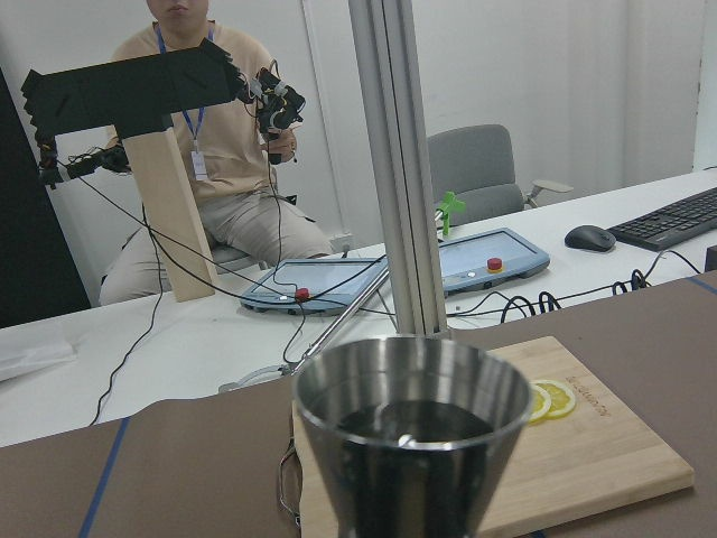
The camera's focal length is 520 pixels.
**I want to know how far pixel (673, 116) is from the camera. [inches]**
85.7 in.

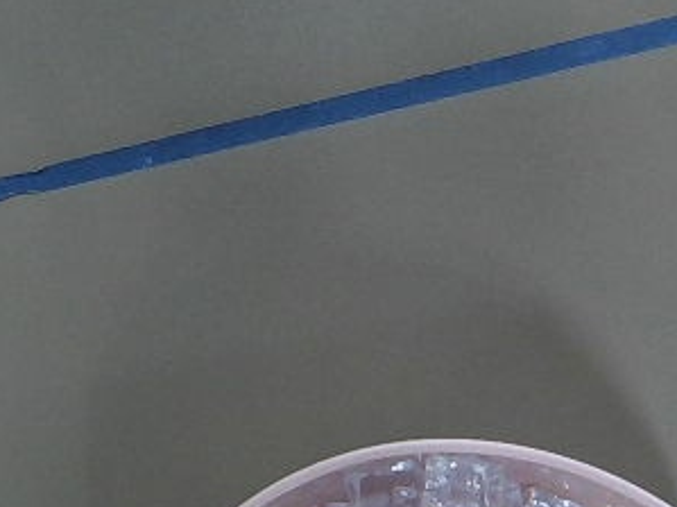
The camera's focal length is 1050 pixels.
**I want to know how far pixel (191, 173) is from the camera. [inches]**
15.8 in.

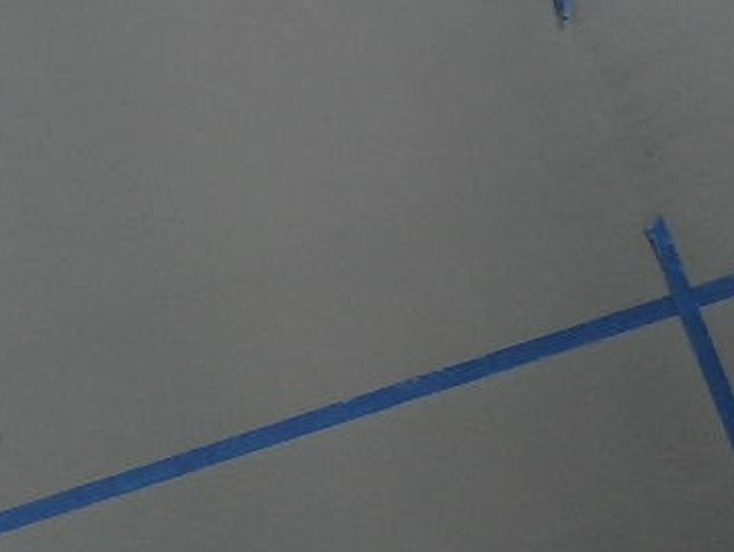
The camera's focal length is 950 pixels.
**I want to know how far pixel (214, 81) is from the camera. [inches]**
19.0 in.

